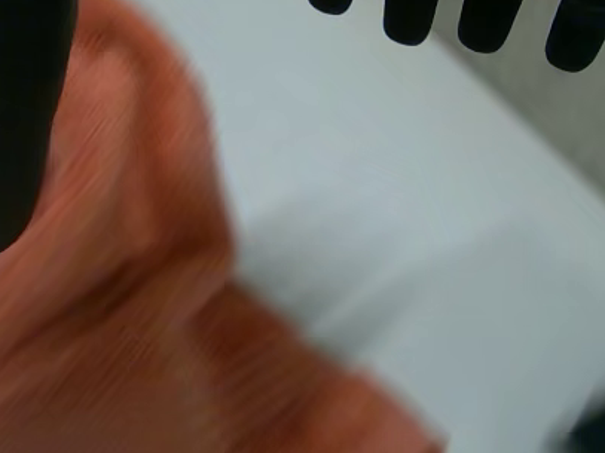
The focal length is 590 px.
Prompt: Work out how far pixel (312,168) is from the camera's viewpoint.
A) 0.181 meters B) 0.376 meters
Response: B

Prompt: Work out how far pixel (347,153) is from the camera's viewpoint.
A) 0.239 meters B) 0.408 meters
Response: B

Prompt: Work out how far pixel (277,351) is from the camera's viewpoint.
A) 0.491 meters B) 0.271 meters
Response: B

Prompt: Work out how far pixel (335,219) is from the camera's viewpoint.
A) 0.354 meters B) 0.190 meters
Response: A

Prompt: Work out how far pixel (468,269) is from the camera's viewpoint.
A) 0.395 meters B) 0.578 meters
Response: A

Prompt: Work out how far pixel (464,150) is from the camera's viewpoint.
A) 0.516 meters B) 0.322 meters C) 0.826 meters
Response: A

